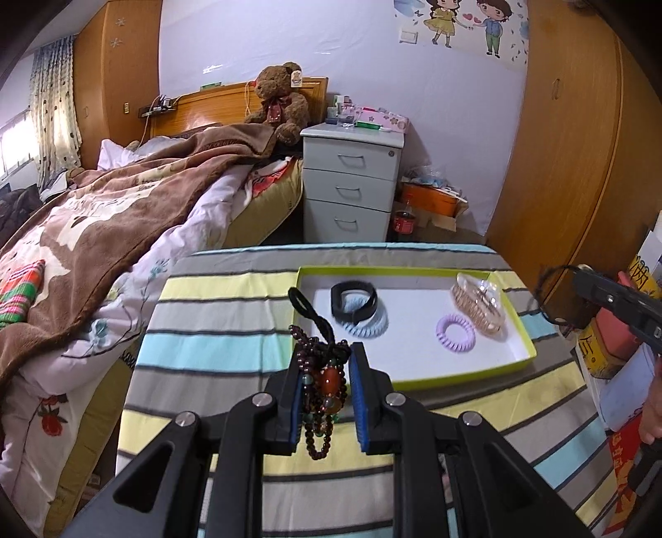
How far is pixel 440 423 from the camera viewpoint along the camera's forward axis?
0.218 ft

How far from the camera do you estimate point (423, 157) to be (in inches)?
47.28

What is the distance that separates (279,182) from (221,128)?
40.4 cm

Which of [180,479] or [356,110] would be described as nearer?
[180,479]

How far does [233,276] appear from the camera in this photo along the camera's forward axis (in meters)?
0.336

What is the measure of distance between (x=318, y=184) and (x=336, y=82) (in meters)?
0.688

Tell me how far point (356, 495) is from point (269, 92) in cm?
130.1

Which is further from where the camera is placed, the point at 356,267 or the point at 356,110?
the point at 356,110

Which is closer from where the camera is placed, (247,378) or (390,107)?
(247,378)

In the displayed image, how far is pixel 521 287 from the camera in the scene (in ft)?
1.158

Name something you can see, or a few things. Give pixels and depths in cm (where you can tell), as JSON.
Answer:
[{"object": "brown blanket", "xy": [104, 215]}, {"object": "striped table", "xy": [215, 351], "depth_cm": 24.7}, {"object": "pale blue coil tie", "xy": [375, 327]}, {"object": "green-rimmed white tray", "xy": [524, 339], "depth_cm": 24.0}, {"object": "dark beaded bracelet", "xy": [322, 385]}, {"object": "purple coil tie", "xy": [455, 332]}]

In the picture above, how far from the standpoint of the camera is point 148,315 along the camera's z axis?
0.407m

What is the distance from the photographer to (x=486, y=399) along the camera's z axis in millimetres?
214

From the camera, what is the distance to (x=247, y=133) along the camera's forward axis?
935 millimetres

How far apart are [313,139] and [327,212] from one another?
0.329 meters

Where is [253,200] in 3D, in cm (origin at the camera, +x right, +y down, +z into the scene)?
(-25.1, -28.5, 80.3)

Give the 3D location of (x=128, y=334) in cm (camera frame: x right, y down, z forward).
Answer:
(-37.3, 9.3, 36.5)

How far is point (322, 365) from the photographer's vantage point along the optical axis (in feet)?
0.353
